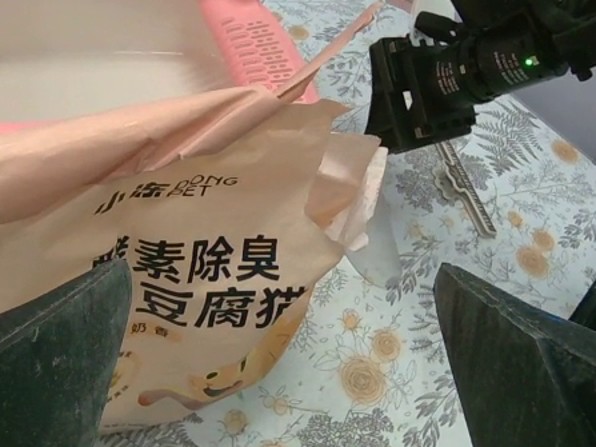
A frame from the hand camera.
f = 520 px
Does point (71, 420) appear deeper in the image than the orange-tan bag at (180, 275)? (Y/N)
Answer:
N
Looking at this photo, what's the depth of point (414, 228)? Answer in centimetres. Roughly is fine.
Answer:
57 cm from the camera.
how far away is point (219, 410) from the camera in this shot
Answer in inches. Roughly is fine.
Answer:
It's about 16 in away.
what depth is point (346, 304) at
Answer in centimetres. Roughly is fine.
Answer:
I'd say 49 cm.
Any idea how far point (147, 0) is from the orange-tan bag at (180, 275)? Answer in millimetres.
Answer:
Somewhere around 403 mm.
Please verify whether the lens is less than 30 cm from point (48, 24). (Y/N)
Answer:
N
